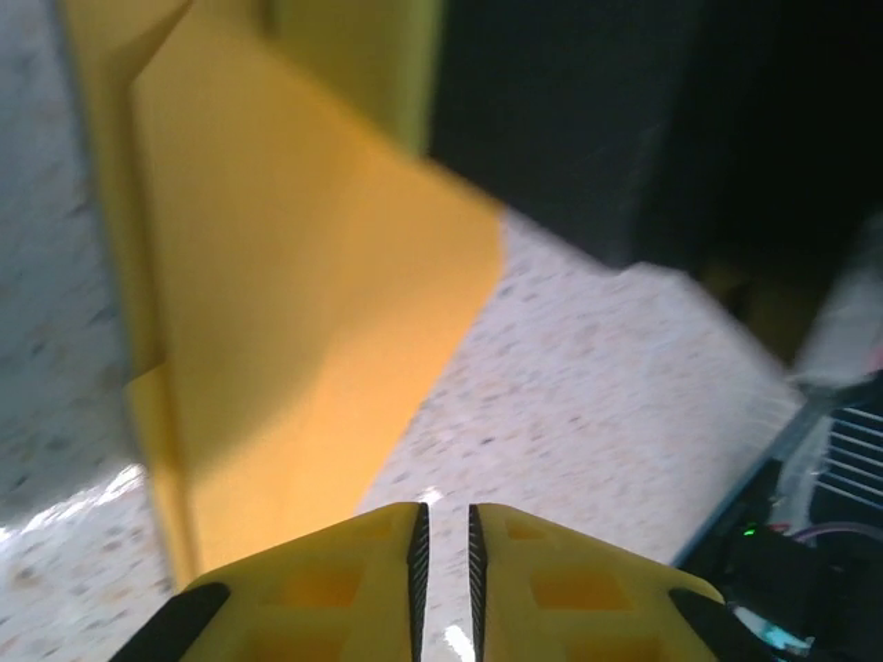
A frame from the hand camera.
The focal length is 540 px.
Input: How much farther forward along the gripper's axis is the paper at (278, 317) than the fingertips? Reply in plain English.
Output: The forward distance from the fingertips along the approach axis to the paper at (278, 317) is 1.2 inches.
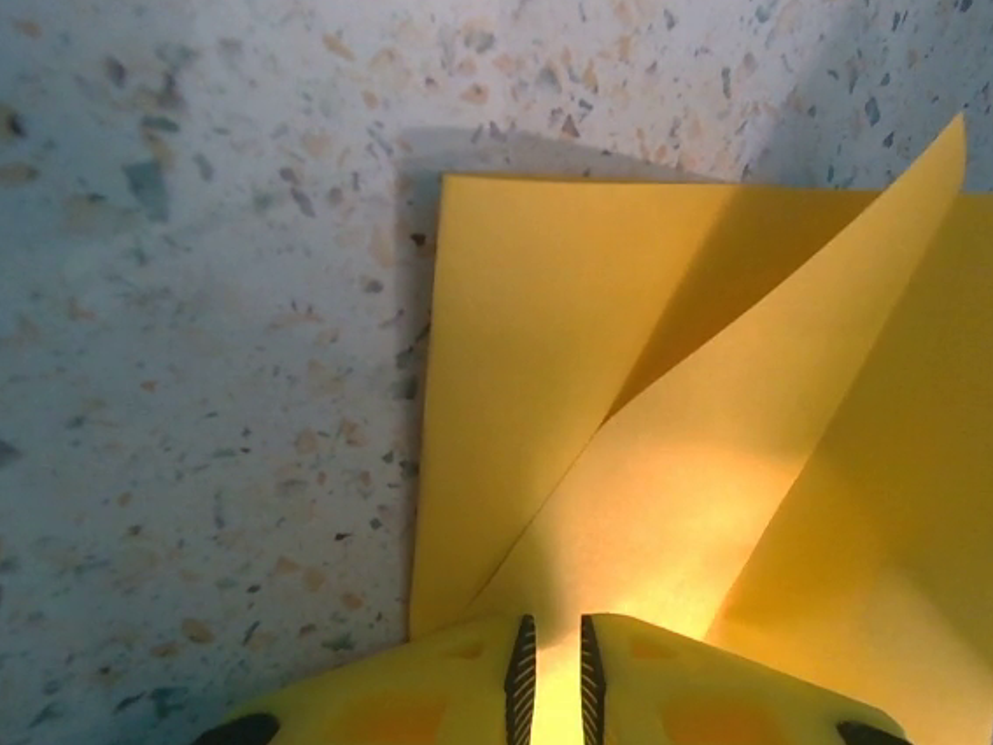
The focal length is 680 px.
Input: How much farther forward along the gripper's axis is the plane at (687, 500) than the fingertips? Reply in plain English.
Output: The forward distance from the fingertips along the approach axis to the plane at (687, 500) is 0.6 inches.
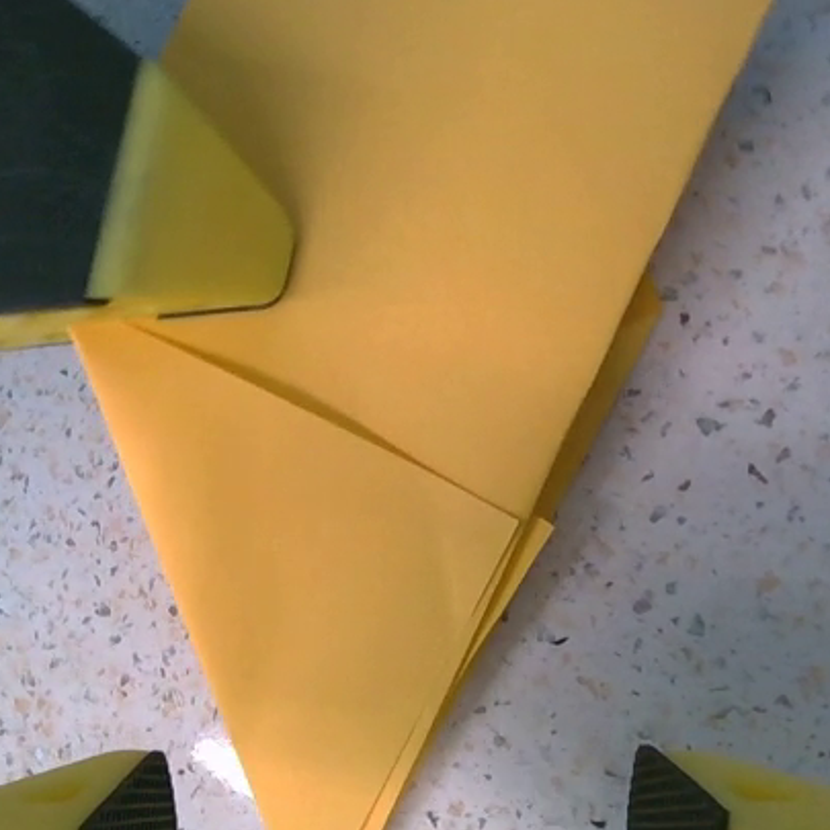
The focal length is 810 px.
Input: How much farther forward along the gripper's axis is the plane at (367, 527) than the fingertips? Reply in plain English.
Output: The forward distance from the fingertips along the approach axis to the plane at (367, 527) is 2.2 inches.
